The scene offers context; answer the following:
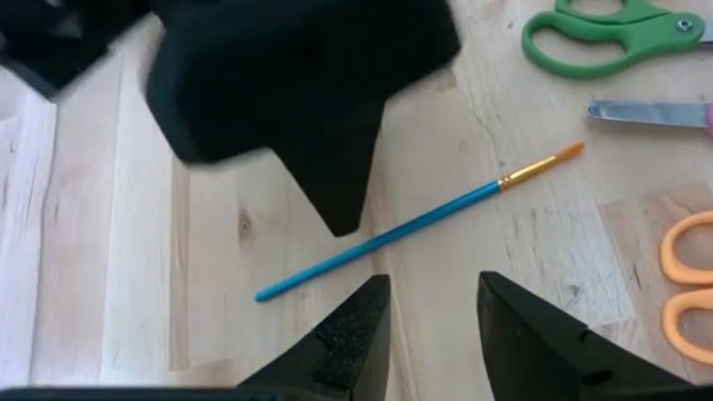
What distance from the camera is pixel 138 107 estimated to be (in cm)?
31.0

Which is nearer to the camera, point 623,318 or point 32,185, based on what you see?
point 623,318

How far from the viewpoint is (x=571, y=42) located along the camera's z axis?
0.215m

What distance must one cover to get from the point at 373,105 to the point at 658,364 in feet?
0.499

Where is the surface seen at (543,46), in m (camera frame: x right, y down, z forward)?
(0.095, -0.078, 0.221)

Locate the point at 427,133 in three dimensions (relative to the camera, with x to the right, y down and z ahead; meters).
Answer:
(0.037, -0.034, 0.227)

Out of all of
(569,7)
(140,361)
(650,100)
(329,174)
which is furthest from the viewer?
(140,361)

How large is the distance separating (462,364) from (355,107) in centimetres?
13.6

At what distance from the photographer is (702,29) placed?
18.8cm

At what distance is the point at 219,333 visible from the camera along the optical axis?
231 millimetres

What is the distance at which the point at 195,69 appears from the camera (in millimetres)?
80

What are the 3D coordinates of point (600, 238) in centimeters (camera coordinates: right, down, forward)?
(10.3, 1.6, 18.0)

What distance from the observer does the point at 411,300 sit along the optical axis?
201 millimetres

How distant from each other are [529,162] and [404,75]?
13.4cm

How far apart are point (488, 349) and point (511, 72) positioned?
16.8 centimetres

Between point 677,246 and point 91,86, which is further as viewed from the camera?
point 91,86

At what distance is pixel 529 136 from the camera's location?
20.7 cm

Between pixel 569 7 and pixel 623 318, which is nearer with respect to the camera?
pixel 623 318

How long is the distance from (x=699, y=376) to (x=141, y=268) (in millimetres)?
273

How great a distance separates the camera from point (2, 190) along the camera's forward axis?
0.330 meters

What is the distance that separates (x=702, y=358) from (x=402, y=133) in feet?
0.524

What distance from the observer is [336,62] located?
3.33 inches

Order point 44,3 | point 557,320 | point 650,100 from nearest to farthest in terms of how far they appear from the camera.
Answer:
point 557,320
point 44,3
point 650,100
